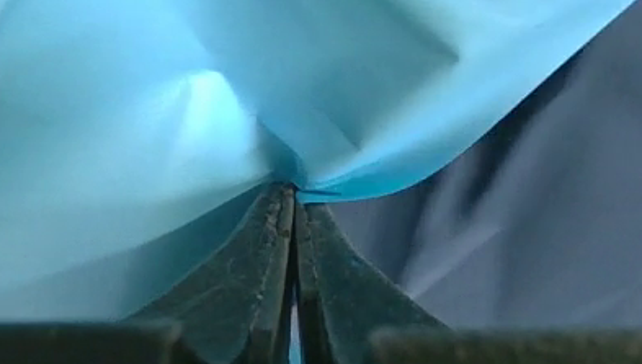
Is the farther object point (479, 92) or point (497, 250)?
point (497, 250)

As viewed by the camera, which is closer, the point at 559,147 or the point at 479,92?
the point at 479,92

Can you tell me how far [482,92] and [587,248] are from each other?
0.058 metres

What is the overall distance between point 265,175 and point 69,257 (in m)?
0.044

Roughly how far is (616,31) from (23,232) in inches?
5.16

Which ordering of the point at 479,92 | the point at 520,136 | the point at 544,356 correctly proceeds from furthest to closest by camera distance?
the point at 520,136 > the point at 479,92 > the point at 544,356

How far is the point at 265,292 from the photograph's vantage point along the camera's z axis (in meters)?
0.091

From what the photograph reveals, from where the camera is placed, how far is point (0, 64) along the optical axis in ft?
0.433

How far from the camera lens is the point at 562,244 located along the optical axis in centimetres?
16.8

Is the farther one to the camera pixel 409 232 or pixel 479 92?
pixel 409 232

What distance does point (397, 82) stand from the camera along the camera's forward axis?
0.424 ft

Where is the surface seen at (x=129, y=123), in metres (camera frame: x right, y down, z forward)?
(-0.037, -0.012, 0.136)

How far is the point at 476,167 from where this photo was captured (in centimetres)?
16.0

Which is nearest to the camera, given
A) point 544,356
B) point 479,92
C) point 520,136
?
point 544,356

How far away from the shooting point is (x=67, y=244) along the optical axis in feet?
0.474

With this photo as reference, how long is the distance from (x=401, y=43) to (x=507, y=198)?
54 mm

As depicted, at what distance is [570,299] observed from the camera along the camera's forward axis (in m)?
0.172

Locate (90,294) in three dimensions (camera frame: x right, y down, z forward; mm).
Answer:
(-49, 24, 150)

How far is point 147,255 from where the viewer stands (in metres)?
0.145

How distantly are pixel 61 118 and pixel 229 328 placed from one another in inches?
2.96

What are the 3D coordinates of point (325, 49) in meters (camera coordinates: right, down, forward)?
(0.001, -0.025, 0.132)

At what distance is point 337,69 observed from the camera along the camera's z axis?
13.2 centimetres
